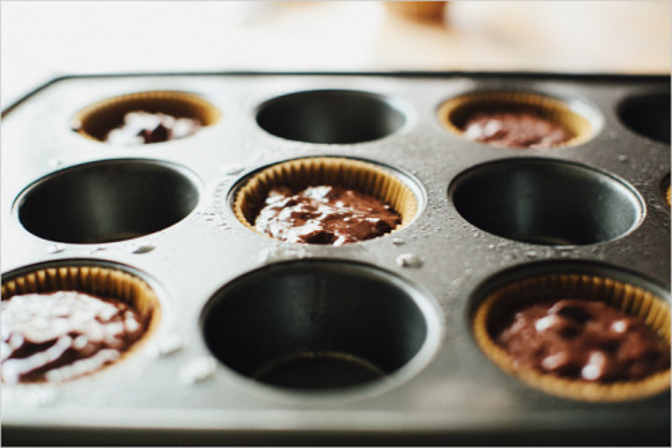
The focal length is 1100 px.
Based on the photo, the length of the empty muffin cavity near (317, 324) is estimated at 2.9 in.
From one end to the other, the golden paper liner near (324, 176) is roughly 2.4 in.
Measured end to end, the dark brown batter near (324, 215) is approximately 2.0 in.
Looking through the camera, the golden paper liner near (324, 176) is about 16.4 in away.
